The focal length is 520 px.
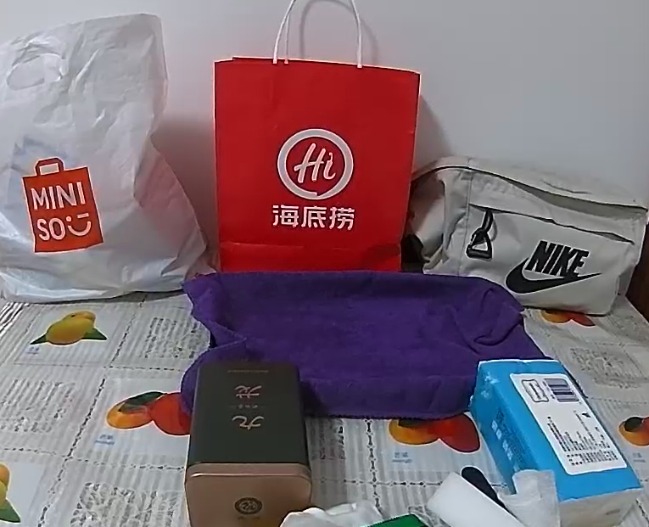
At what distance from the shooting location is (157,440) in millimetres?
388

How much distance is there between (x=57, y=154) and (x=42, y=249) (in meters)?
0.113

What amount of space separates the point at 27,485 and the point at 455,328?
0.461 meters

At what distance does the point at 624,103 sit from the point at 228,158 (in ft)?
2.028

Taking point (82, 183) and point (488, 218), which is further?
point (488, 218)

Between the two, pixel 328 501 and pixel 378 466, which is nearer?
pixel 328 501

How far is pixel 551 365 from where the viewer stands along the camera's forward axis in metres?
0.439

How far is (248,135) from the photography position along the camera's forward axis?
1.895 feet

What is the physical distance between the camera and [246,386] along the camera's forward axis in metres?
0.367

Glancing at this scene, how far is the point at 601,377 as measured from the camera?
53.9 centimetres

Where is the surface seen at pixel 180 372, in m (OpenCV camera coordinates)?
(-0.136, 0.100, 0.469)

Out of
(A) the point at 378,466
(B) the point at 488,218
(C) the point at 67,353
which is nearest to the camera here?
(A) the point at 378,466

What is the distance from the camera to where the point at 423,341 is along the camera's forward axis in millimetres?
547

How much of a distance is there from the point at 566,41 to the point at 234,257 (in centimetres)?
57.9

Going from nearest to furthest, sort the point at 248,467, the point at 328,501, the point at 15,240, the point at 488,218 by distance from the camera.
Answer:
1. the point at 248,467
2. the point at 328,501
3. the point at 15,240
4. the point at 488,218

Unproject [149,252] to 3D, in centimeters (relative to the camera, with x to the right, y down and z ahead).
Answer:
(-19.3, -1.7, 56.2)

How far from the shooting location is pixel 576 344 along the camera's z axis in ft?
1.957

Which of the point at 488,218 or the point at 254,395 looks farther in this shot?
the point at 488,218

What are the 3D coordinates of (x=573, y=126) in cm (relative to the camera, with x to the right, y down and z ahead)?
(38.0, -23.0, 72.7)

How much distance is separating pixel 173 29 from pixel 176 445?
0.523 m

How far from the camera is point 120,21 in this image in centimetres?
45.1

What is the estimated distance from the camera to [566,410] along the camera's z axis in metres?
0.381

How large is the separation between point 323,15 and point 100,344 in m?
0.492
